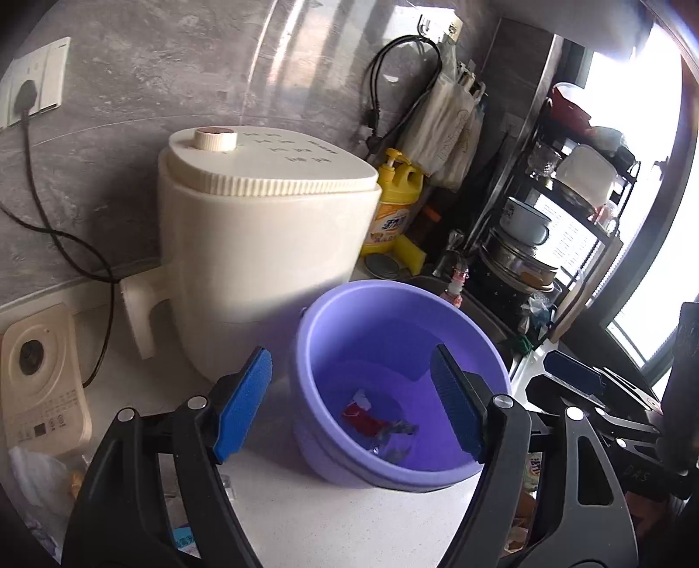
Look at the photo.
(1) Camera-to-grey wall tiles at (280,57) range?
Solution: ~10.3in
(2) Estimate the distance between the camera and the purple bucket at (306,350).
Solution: ~6.8in
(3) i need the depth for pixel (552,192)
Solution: ~17.7in
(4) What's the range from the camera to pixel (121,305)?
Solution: ~11.7in
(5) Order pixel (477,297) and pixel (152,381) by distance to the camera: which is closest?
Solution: pixel (152,381)
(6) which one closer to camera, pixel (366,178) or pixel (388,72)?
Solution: pixel (366,178)
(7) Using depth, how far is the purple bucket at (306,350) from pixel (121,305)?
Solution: ~13.4in
